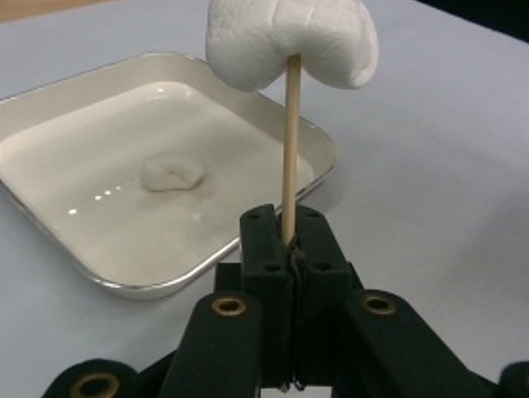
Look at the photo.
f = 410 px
> Which one is deeper in the image, the white marshmallow seen at (174, 170) or the thin wooden skewer?
the white marshmallow
> How long is the white marshmallow seen at (174, 170) physically?
3.2 centimetres
